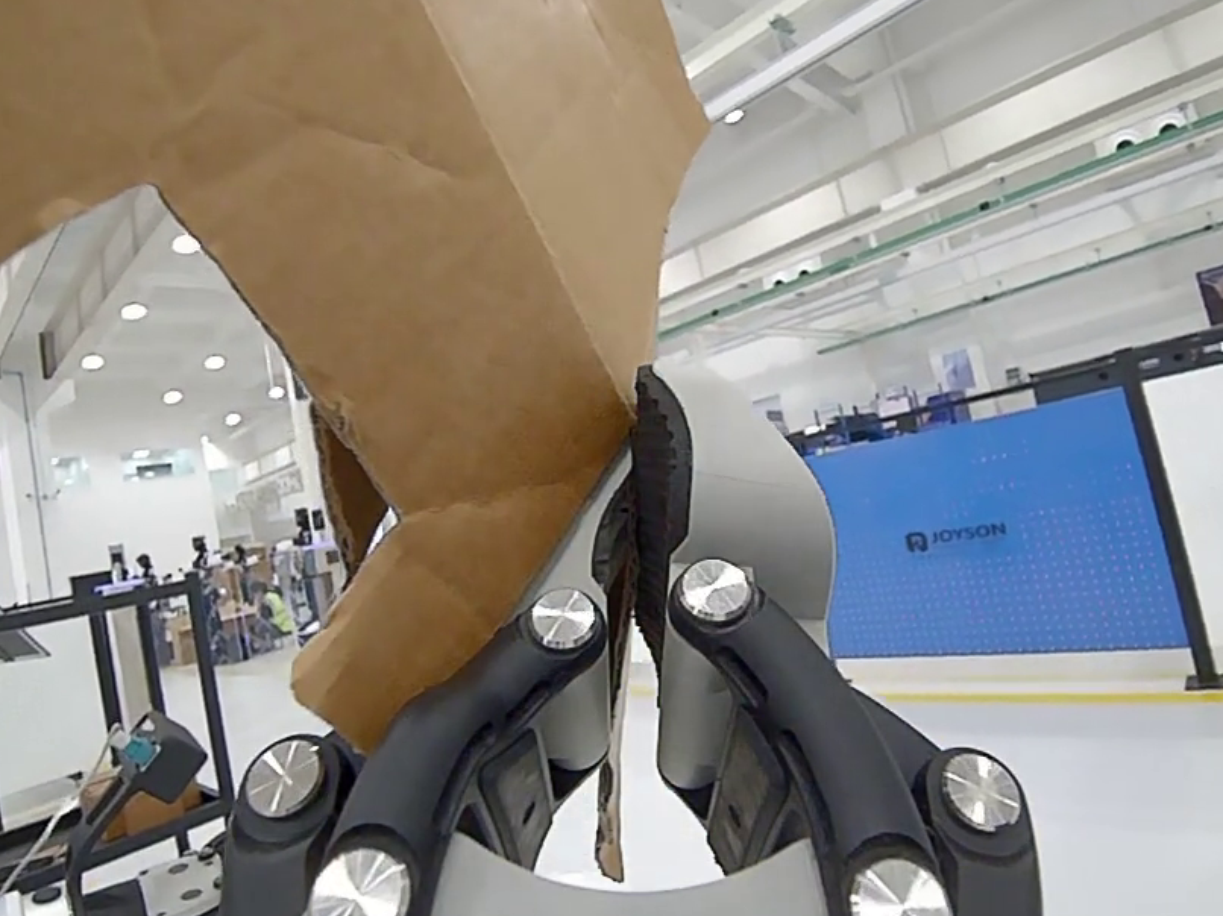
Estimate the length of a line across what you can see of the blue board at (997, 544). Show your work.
Real span: about 88.3 cm
Edge pixels: (983, 421), (1010, 653)
Apparent span = sqrt((1010 - 983)^2 + (653 - 421)^2) = 234 px
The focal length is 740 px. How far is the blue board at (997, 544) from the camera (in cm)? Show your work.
Depth = focal length * real span / apparent span = 740 * 88.3 / 234 = 279.2 cm
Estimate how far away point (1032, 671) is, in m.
2.657
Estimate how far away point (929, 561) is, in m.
2.863
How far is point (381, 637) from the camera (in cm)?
8.8
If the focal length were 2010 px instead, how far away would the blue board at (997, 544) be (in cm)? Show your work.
Depth = focal length * real span / apparent span = 2010 * 88.3 / 234 = 758.5 cm
